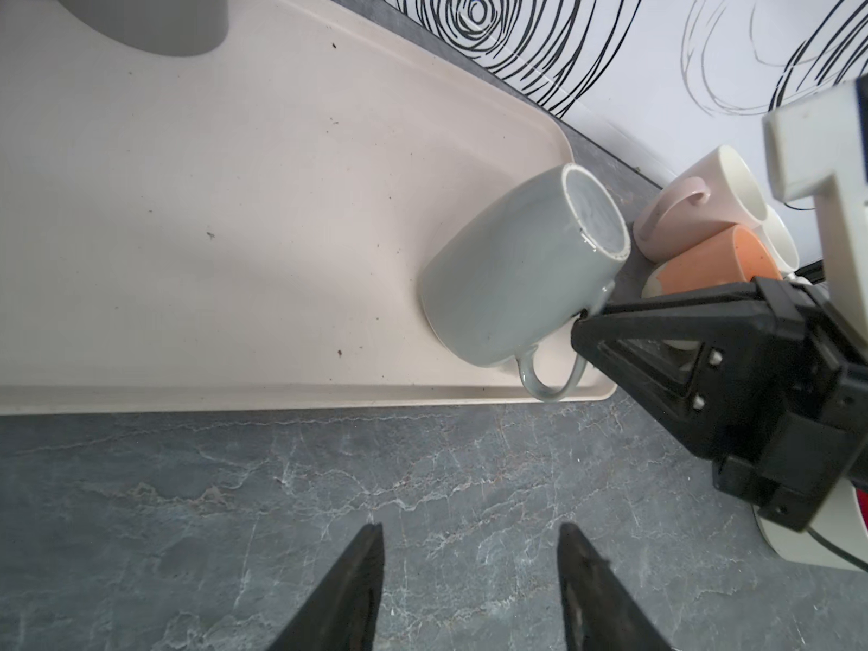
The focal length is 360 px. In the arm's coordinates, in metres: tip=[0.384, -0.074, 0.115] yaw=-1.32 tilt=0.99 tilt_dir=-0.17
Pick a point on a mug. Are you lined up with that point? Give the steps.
Mug: pixel (527, 267)
Spot straight below the gripper: (351, 521)
Error right in the image ≈ 0.047 m
Error up in the image ≈ 0.105 m
Image right, in the arm's axes = (cos(yaw), sin(yaw)) = (cos(-1.32), sin(-1.32)) = (0.248, -0.969)
Image up, in the arm's axes = (-sin(yaw), cos(yaw)) = (0.969, 0.248)
Move = error right × image right + error up × image up = 0.047 × (0.248, -0.969) + 0.105 × (0.969, 0.248) = (0.113, -0.020) m
Goal = tip + move = (0.384, -0.074) + (0.113, -0.020) = (0.497, -0.094) m
Length of the move = √(0.113² + (-0.020)²) = 0.115 m
Lined up (within 0.02 m)? 0.115 ≥ 0.02, so no
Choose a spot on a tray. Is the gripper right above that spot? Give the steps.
Tray: pixel (205, 213)
Spot straight below the gripper: (351, 521)
Error right in the image ≈ -0.091 m
Error up in the image ≈ 0.135 m
Image right, in the arm's axes = (cos(yaw), sin(yaw)) = (cos(-1.32), sin(-1.32)) = (0.248, -0.969)
Image up, in the arm's axes = (-sin(yaw), cos(yaw)) = (0.969, 0.248)
Move = error right × image right + error up × image up = -0.091 × (0.248, -0.969) + 0.135 × (0.969, 0.248) = (0.108, 0.122) m
Goal = tip + move = (0.384, -0.074) + (0.108, 0.122) = (0.492, 0.048) m
Length of the move = √(0.108² + 0.122²) = 0.163 m
Lined up (within 0.02 m)? 0.163 ≥ 0.02, so no
